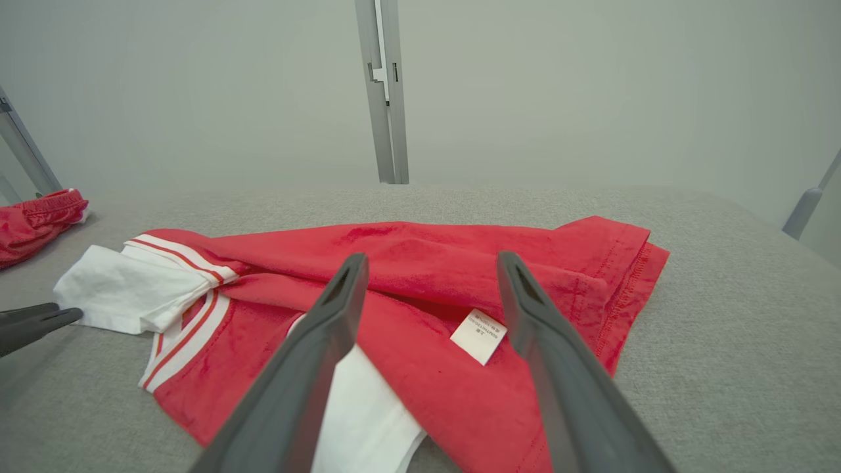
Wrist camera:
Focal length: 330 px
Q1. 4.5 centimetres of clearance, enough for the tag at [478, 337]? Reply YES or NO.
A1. YES.

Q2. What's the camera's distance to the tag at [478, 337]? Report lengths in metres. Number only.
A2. 0.201

